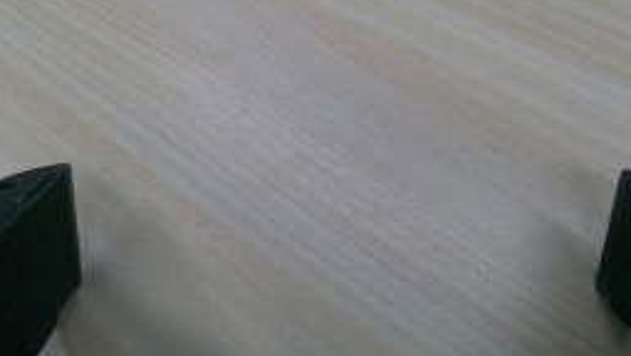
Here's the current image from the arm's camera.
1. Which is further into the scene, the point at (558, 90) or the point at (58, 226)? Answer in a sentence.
Of the point at (558, 90) and the point at (58, 226), the camera is farther from the point at (558, 90).
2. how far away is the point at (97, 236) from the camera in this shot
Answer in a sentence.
The depth of the point at (97, 236) is 0.100 meters.
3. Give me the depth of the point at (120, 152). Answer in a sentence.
From the lens, the point at (120, 152) is about 0.107 meters away.
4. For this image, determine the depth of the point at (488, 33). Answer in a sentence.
The point at (488, 33) sits 0.124 meters from the camera.
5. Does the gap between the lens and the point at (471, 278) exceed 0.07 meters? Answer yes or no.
yes
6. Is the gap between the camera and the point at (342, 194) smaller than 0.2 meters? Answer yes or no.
yes
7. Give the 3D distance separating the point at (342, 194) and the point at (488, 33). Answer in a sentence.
The segment joining the point at (342, 194) and the point at (488, 33) has a length of 0.053 meters.
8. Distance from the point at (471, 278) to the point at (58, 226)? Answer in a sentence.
Measured in 3D, the distance from the point at (58, 226) to the point at (471, 278) is 0.071 meters.
